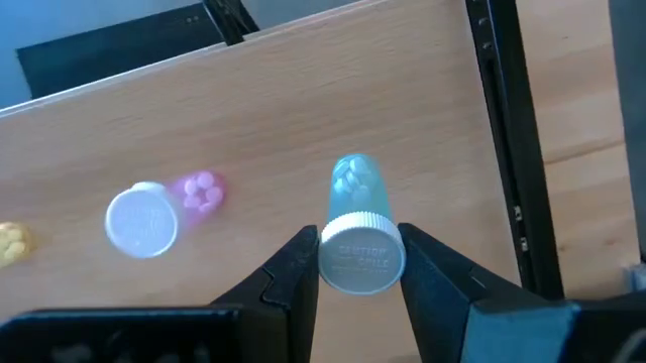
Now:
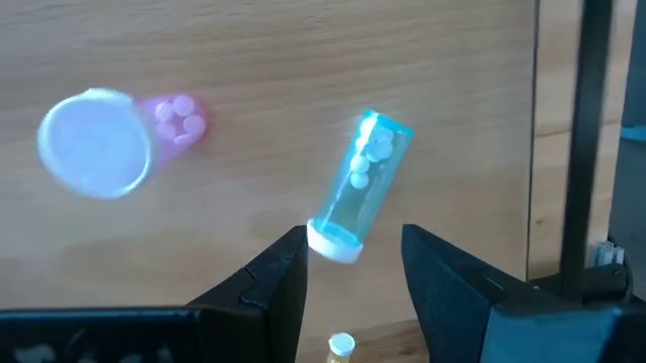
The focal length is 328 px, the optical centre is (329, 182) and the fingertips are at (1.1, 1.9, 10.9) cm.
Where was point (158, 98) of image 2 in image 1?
[187, 176]
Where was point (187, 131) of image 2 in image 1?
[209, 200]
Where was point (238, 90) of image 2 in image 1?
[246, 163]
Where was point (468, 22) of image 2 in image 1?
[424, 89]
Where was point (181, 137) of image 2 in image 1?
[204, 205]
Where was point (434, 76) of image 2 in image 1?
[404, 134]
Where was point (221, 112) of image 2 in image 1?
[234, 182]
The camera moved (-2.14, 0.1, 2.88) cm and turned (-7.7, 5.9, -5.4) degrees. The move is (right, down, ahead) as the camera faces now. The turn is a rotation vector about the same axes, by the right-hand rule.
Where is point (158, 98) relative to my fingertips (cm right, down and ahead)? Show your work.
In image 1: (187, 176)
Lens distortion: small
With the camera's turn undone = (187, 176) rotated by (7.7, -5.9, 5.4) degrees = (146, 114)
Parallax in y = 114 − 98 = 16 px
Pixels from centre = 114 − 182 = -68 px
Depth = (focal length × move down − pixels from centre × move ahead) / parallax = (328 × 0.1 − (-68) × 2.88) / 16 = (32.8 − (-195.84)) / 16 = 228.64 / 16 = 14.3 cm
Right of the camera = (x − centre x) × depth / focal length = (158 − 329) × 14.3 / 328 = -7.5 cm
Down from the camera = (y − centre y) × depth / focal length = (98 − 182) × 14.3 / 328 = -3.7 cm
Offset = (right, down, depth) − fingertips = (-7.5, -3.7, 14.3) − (1.1, 1.9, 10.9) = (-8.6, -5.6, 3.4) cm
Is that point where the fingertips would close? no
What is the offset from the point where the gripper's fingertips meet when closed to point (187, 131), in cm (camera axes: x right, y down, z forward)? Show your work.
In image 1: (209, 200)
Lens distortion: small
With the camera's turn undone = (209, 200) rotated by (7.7, -5.9, 5.4) degrees = (169, 142)
Parallax in x = 169 − 187 = -18 px
Pixels from centre = 169 − 329 = -160 px
Depth = (focal length × move right − pixels from centre × move ahead) / parallax = (328 × (-2.14) − (-160) × 2.88) / (-18) = (-701.92 − (-460.8)) / (-18) = -241.12 / (-18) = 13.4 cm
Right of the camera = (x − centre x) × depth / focal length = (187 − 329) × 13.4 / 328 = -5.8 cm
Down from the camera = (y − centre y) × depth / focal length = (131 − 182) × 13.4 / 328 = -2.1 cm
Offset = (right, down, depth) − fingertips = (-5.8, -2.1, 13.4) − (1.1, 1.9, 10.9) = (-6.9, -4.0, 2.5) cm
Is that point where the fingertips would close? no
